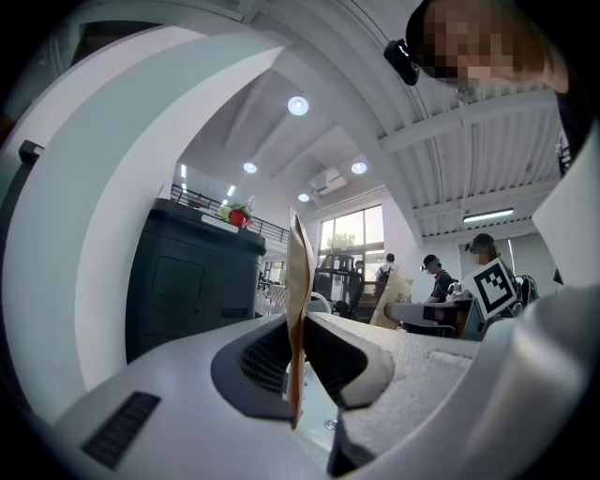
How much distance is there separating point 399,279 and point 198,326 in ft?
1.918

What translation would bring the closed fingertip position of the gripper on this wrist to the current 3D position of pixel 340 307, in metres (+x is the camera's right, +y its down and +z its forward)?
(0.374, 0.568, 1.090)

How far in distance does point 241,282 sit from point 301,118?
4752 mm

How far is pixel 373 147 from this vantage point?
139.1cm

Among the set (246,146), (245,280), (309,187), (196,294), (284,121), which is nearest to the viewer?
(196,294)

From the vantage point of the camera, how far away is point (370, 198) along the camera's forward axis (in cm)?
525.9

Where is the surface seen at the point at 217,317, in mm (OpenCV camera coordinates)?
(-292, 275, 428)

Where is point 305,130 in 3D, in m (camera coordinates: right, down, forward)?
(0.190, -3.458, 3.812)

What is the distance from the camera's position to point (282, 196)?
669.6cm

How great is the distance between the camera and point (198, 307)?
1.283 ft

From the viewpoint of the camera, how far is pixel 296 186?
642.7 cm

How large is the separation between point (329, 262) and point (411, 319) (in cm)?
111.5

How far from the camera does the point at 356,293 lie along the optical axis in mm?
1252

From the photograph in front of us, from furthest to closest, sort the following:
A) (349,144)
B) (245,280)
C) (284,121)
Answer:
(349,144)
(284,121)
(245,280)

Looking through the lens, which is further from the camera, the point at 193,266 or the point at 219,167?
the point at 219,167

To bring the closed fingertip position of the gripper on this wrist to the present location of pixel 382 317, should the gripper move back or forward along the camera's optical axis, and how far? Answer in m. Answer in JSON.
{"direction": "forward", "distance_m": 0.087}

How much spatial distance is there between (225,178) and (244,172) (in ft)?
2.691

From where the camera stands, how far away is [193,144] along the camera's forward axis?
4045mm

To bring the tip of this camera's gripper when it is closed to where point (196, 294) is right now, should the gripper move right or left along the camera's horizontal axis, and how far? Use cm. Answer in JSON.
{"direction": "left", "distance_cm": 34.9}

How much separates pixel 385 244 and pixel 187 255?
5.449m

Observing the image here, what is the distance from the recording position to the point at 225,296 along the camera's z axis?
18.40 inches

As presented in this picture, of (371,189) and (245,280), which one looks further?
(371,189)

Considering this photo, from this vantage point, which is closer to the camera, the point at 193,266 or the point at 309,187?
the point at 193,266

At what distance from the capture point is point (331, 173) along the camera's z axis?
5.132m

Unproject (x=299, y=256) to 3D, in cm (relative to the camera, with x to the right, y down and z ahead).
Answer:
(0.0, 1.0, 9.0)

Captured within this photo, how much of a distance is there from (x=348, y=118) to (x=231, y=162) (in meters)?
5.431

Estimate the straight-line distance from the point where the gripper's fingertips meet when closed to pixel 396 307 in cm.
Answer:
16.6
